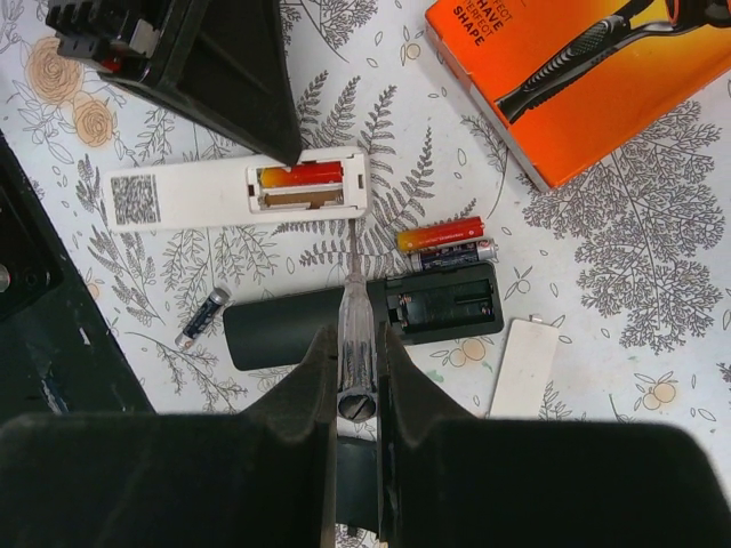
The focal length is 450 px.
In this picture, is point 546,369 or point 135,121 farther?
point 135,121

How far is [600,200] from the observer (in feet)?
0.707

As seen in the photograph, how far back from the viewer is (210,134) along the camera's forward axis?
0.828ft

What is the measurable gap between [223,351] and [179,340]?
1.15 inches

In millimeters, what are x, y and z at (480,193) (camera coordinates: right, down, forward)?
(58, -43, 227)

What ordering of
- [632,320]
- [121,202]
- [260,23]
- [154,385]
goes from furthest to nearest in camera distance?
[154,385], [121,202], [632,320], [260,23]

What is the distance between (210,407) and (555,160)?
0.769 feet

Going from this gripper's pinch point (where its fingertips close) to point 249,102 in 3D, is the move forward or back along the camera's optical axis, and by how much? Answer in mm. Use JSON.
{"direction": "forward", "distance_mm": 34}

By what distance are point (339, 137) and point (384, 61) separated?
0.044m

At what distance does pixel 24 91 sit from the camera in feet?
0.901

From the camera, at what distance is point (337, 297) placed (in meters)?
0.236

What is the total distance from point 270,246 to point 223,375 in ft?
0.277

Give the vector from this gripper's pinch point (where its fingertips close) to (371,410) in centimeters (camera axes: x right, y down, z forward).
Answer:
(0.3, 1.5, -3.2)

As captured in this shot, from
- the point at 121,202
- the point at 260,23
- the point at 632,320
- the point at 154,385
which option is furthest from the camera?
the point at 154,385

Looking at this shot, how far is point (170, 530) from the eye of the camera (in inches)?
1.16

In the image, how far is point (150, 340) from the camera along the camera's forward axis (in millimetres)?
277

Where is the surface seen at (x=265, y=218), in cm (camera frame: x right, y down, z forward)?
(-5.1, -3.1, 22.9)

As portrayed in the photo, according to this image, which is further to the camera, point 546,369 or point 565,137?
point 546,369

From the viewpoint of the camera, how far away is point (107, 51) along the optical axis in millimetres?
143

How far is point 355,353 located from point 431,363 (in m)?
0.127

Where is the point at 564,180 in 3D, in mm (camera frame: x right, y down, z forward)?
(87, -43, 196)

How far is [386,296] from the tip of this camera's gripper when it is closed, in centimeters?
8.3

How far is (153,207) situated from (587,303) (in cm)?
23.3

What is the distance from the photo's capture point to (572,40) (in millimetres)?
191

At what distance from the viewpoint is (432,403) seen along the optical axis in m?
0.084

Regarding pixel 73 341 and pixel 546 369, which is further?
pixel 73 341

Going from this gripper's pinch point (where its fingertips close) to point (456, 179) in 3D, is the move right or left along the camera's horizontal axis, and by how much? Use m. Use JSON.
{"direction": "right", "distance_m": 0.047}
